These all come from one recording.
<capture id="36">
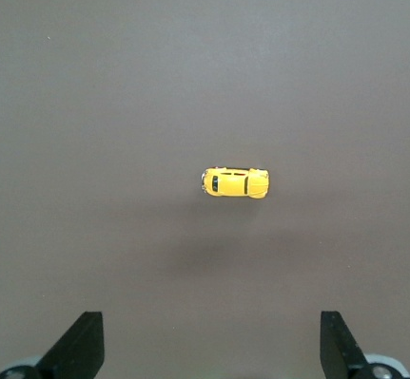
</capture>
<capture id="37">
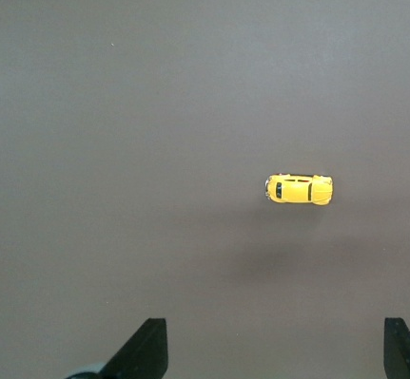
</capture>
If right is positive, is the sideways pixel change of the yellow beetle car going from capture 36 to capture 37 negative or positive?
Positive.

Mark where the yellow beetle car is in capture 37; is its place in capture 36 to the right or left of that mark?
Left.

